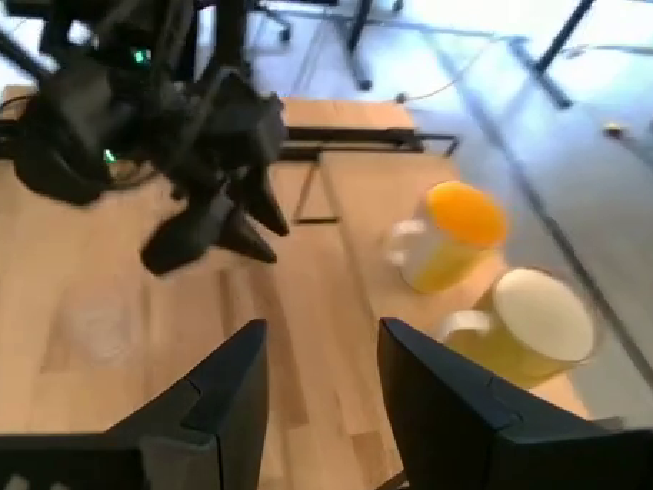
> Please say if the cup at pixel <440, 242> is on the left or right of the tool. Answer in a sentence.
The answer is right.
> Is the tool tip left of the handle at pixel <466, 320>? Write 1 for yes and 0 for no.
1
> left shift needed to align gripper with the mug at pixel <529, 320>? Write 1 for yes and 0 for no.
0
> How far ahead of the fingertips is the handle at pixel <466, 320>, measured along the gripper's pointing direction? Tell me briefly.
Around 0.237 m forward.
> Is the gripper going to be short of the mug at pixel <529, 320> even after moving 0.5 m in the direction it points? Write 1 for yes and 0 for no.
0
> How far does the hand have to reach forward to get level with the cup at pixel <440, 242>? Answer in a sentence.
I'd say 0.322 m.
